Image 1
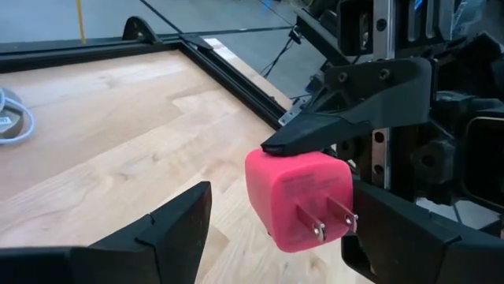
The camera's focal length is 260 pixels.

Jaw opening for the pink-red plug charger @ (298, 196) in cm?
The pink-red plug charger @ (298, 196): about 4.2 centimeters.
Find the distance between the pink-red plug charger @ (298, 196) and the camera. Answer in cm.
9.6 centimeters from the camera.
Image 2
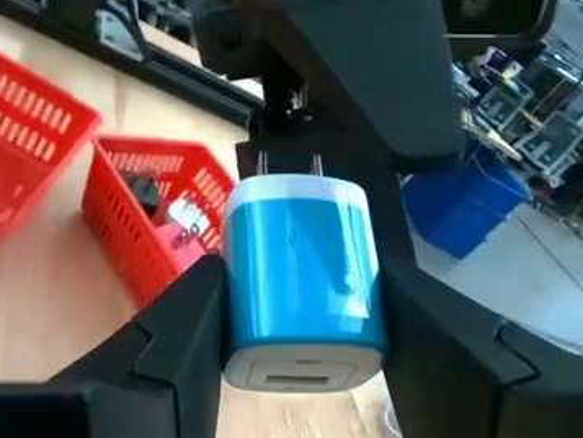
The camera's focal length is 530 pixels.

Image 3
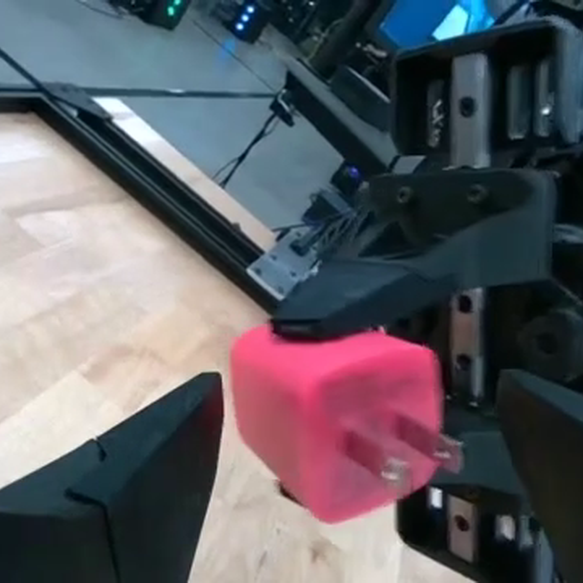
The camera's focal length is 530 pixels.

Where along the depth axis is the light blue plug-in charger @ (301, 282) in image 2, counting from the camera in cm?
Looks like 8.9 centimeters.
